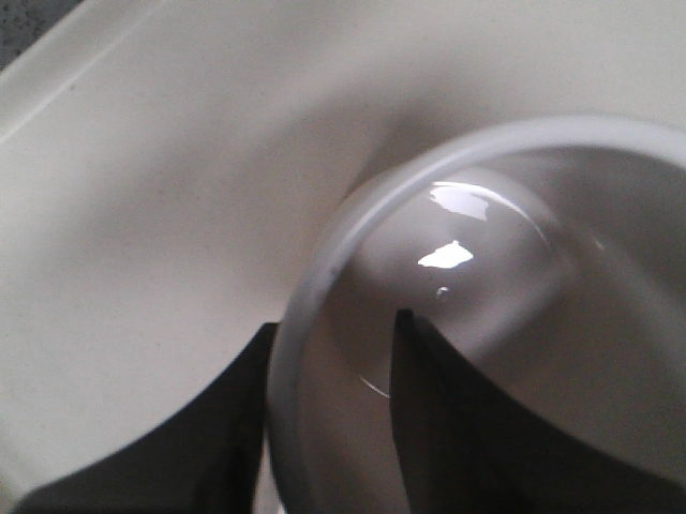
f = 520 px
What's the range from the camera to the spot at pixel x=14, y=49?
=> About 6.4 inches.
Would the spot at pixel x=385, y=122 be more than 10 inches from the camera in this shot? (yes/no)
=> No.
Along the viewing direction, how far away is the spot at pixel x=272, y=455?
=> About 3.9 inches.
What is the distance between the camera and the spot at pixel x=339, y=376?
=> About 6.5 inches.
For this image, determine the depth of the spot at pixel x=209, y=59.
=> About 6.4 inches.
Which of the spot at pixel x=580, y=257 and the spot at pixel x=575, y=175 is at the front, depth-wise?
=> The spot at pixel x=575, y=175.
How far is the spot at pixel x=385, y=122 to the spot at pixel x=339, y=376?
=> About 3.2 inches.
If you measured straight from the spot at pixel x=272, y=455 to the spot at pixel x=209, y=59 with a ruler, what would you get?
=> About 4.6 inches.
